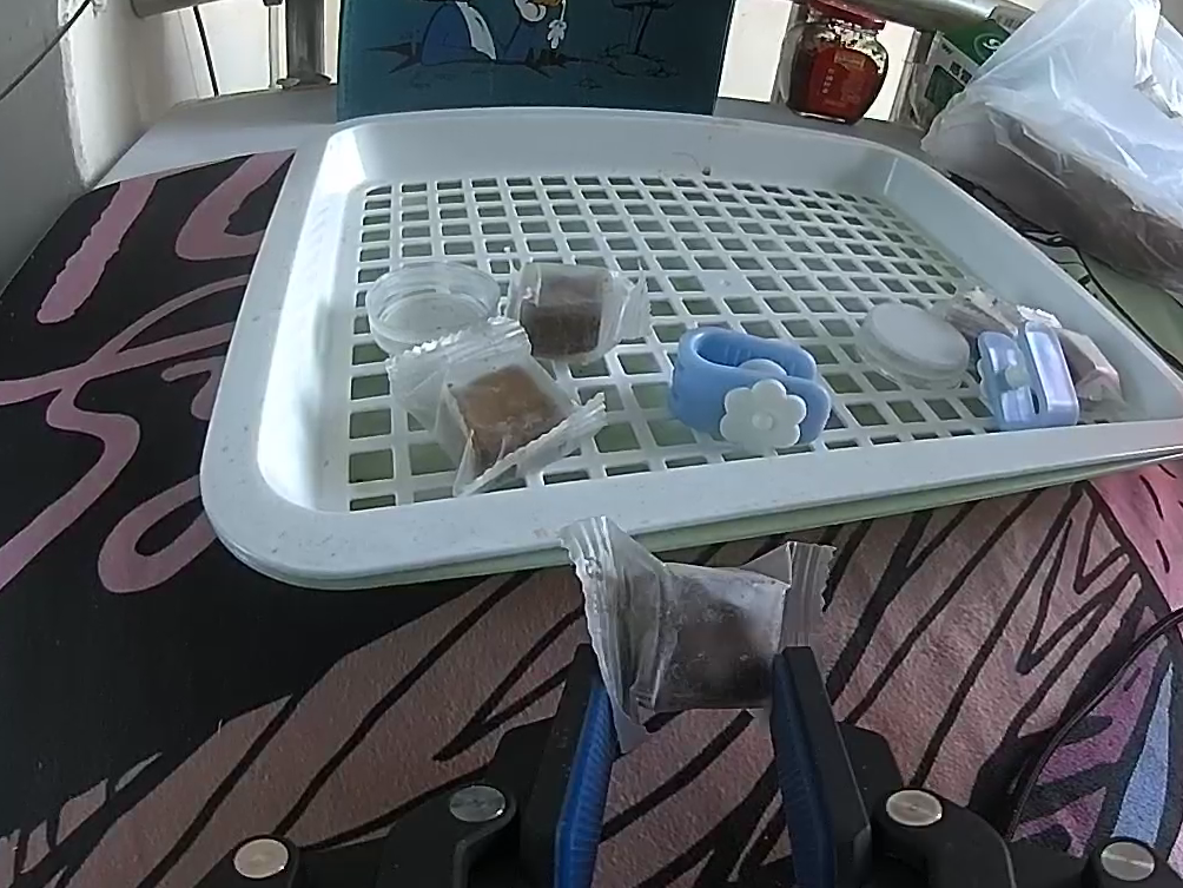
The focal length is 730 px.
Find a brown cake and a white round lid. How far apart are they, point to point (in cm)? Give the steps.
Brown cake: at (702, 627), depth: about 11.8 cm
White round lid: at (914, 344), depth: about 23.1 cm
Gap in the image plane: about 10.1 cm
Depth gap = 23.1 - 11.8 = 11.3 cm
Distance = sqrt(gap in the image plane^2 + depth gap^2) = sqrt(10.1^2 + 11.3^2) = 15.2 cm
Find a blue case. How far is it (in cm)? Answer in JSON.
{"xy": [1026, 392], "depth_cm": 21.4}
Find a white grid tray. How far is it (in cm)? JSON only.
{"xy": [260, 421], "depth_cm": 13.4}
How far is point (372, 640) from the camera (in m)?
0.145
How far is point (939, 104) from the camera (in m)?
0.542
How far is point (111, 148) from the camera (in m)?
0.331
